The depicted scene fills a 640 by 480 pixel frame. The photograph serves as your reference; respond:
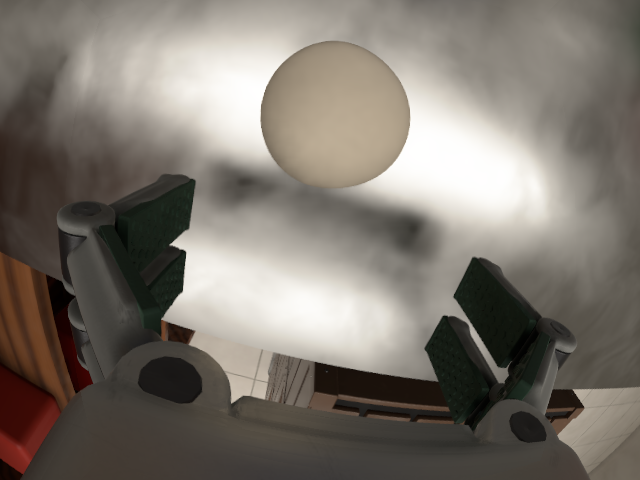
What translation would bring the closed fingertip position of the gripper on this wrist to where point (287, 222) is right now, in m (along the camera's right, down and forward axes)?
(-0.018, -0.023, 0.029)

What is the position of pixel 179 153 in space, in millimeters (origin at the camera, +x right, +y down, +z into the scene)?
(-68, -42, 144)

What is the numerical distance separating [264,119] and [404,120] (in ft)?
0.166

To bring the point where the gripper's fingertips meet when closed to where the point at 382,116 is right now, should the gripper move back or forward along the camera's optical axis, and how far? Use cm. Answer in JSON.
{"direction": "back", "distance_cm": 2.7}

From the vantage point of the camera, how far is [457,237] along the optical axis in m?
0.160

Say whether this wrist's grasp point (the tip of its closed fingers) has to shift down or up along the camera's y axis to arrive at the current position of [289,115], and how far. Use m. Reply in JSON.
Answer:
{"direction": "up", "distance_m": 0.055}

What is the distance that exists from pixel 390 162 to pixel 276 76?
0.052 m

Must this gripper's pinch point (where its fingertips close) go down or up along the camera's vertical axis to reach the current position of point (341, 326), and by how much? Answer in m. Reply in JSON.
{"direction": "down", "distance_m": 0.035}

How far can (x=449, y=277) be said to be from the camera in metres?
0.169

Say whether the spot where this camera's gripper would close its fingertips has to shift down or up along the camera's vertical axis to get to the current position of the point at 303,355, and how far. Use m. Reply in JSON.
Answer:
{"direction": "down", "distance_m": 0.056}

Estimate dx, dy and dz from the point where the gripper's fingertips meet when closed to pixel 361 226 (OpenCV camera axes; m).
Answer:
(0.018, -0.021, 0.030)

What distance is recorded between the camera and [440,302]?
0.576 feet

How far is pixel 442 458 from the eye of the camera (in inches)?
1.28

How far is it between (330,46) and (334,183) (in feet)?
0.166

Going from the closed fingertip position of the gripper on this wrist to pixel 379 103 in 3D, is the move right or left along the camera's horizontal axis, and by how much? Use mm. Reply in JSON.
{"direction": "right", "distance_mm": 18}

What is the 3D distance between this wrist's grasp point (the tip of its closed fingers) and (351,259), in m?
0.040

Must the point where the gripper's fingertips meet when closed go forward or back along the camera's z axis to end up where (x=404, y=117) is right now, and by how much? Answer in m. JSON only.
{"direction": "back", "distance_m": 0.019}

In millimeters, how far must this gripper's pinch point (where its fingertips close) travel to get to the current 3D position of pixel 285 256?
41

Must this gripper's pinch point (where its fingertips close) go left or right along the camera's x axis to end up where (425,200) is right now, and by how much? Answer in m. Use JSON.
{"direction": "right", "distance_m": 0.050}

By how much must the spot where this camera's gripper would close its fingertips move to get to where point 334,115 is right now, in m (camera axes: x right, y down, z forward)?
(0.003, -0.053, -0.031)
